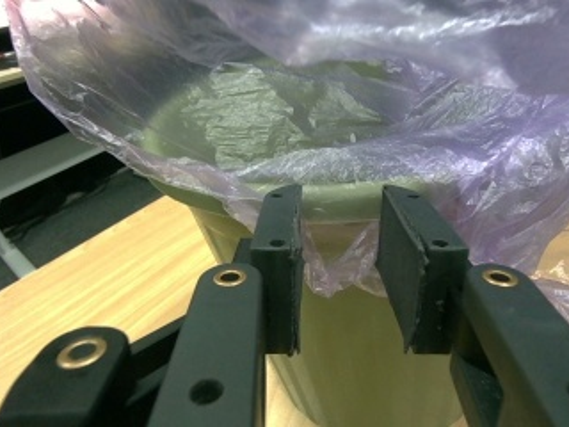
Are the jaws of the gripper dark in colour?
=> Yes, the jaws of the gripper are dark in colour.
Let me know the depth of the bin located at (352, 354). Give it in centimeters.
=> 18.4
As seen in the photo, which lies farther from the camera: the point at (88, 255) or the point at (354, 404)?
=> point at (88, 255)
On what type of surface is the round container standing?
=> The round container is standing on a light wood-grain surface.
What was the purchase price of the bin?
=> The purchase price of the bin cannot be determined from the photo.
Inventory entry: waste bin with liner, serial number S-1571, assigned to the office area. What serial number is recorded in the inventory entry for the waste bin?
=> Serial number S-1571
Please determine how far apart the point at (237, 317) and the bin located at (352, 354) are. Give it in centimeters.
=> 13.7
